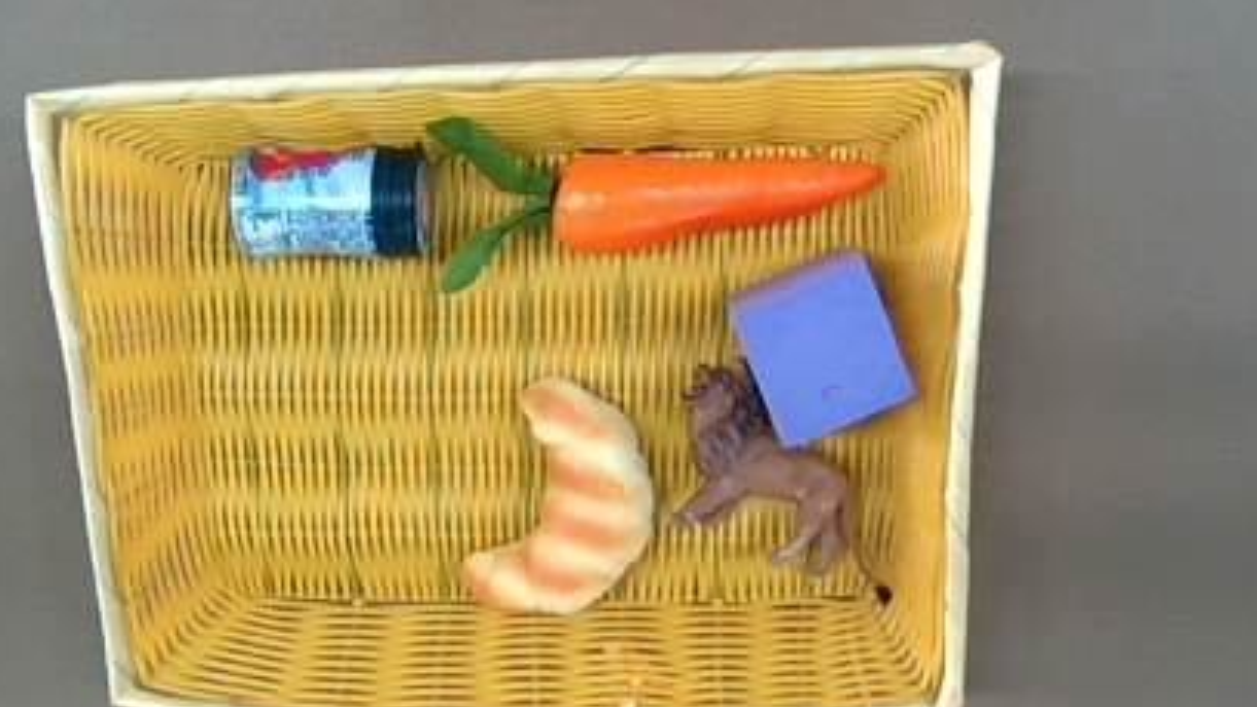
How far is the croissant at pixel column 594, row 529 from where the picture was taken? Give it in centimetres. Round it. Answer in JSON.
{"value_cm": 54}
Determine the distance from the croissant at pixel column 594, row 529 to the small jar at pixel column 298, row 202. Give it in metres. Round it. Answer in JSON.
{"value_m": 0.19}
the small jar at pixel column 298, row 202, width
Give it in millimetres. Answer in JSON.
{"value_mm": 42}
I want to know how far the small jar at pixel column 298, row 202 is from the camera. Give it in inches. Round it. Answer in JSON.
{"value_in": 20}
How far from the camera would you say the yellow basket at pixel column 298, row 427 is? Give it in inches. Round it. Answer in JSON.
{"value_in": 23}
